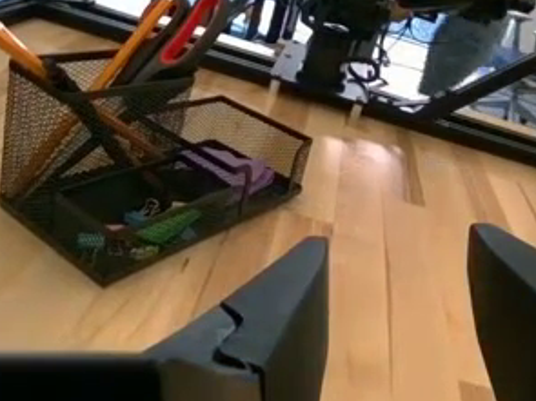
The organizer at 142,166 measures 17.2 cm across.
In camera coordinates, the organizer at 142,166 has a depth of 40.5 cm.
